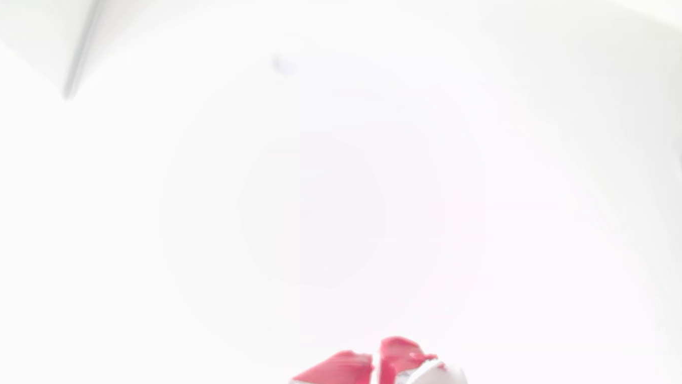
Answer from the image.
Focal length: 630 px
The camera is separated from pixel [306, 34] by 423 mm.
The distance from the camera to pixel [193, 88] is 414 mm.
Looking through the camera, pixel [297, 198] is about 406 mm away.
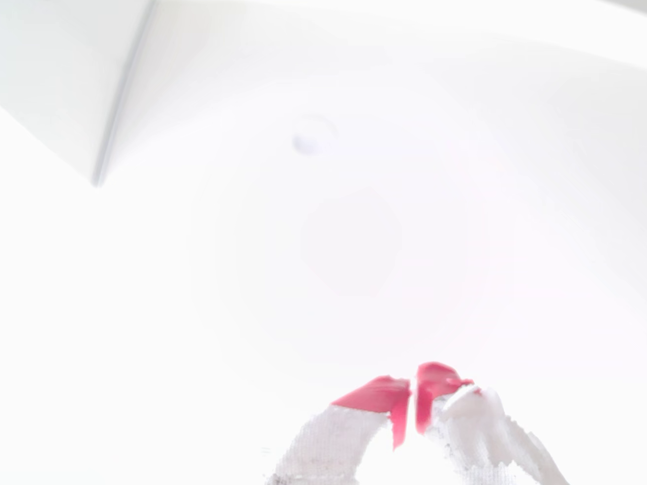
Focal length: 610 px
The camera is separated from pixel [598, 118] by 431 mm.
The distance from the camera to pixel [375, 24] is 459 mm.
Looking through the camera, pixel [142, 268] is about 419 mm away.
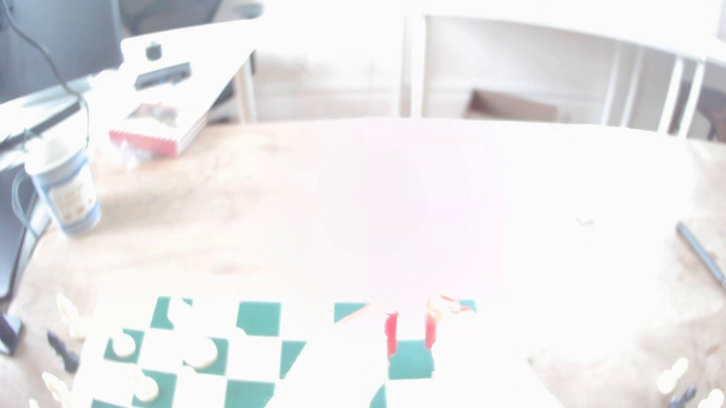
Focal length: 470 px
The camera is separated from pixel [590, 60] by 1462 mm.
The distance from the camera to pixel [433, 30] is 1303 mm.
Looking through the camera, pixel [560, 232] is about 407 mm away.
